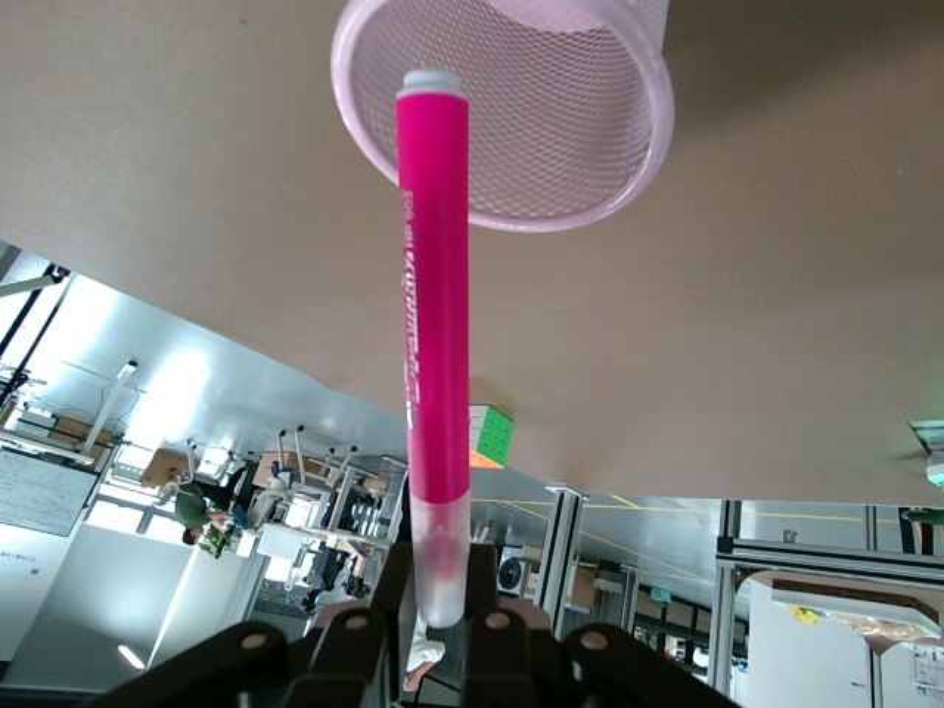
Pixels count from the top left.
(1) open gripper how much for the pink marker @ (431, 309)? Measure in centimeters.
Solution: 1.3 cm
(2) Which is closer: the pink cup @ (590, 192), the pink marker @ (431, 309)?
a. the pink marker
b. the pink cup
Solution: a
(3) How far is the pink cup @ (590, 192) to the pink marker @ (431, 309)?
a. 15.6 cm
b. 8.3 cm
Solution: b
